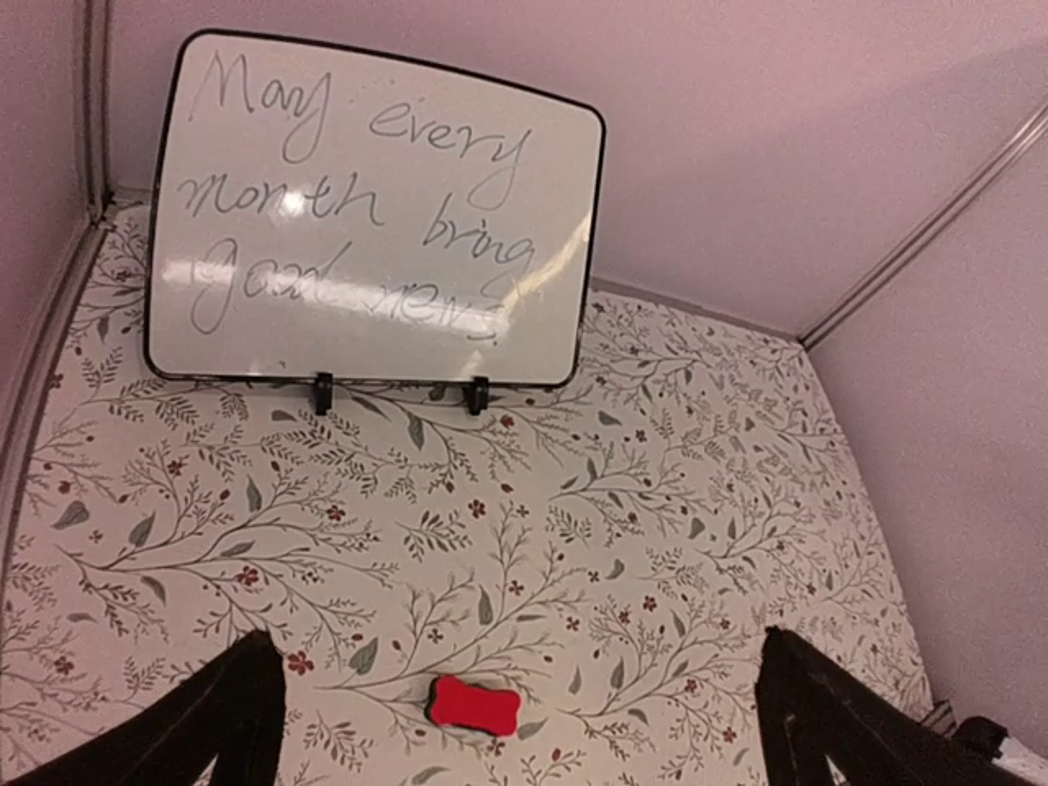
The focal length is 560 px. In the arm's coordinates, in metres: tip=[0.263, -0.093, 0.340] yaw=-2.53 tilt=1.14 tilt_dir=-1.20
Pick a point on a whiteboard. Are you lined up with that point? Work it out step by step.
Whiteboard: at (372, 216)
Spot straight below the gripper: (310, 709)
Gap right in the image ≈ -0.035 m (measured parallel to the ground, though from here the point appears right of the landing spot)
Gap up in the image ≈ 0.374 m
Image right, in the arm's axes = (cos(yaw), sin(yaw)) = (cos(-2.53), sin(-2.53)) = (-0.819, -0.574)
Image up, in the arm's axes = (-sin(yaw), cos(yaw)) = (0.574, -0.819)
Move = gap right × image right + gap up × image up = -0.035 × (-0.819, -0.574) + 0.374 × (0.574, -0.819) = (0.243, -0.286) m
Target = tip + move = (0.263, -0.093) + (0.243, -0.286) = (0.506, -0.379) m
Length of the move = √(0.243² + (-0.286)²) = 0.375 m
Lined up (within 0.02 m)? 0.375 ≥ 0.02, so no
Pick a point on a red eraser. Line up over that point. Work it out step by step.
Red eraser: at (460, 704)
Spot straight below the gripper: (310, 709)
Gap right in the image ≈ 0.108 m
Gap up in the image ≈ 0.015 m
Image right, in the arm's axes = (cos(yaw), sin(yaw)) = (cos(-2.53), sin(-2.53)) = (-0.819, -0.574)
Image up, in the arm's axes = (-sin(yaw), cos(yaw)) = (0.574, -0.819)
Move = gap right × image right + gap up × image up = 0.108 × (-0.819, -0.574) + 0.015 × (0.574, -0.819) = (-0.080, -0.074) m
Target = tip + move = (0.263, -0.093) + (-0.080, -0.074) = (0.183, -0.167) m
Length of the move = √((-0.080)² + (-0.074)²) = 0.109 m
Lined up already (within 0.02 m)? 0.109 ≥ 0.02, so no
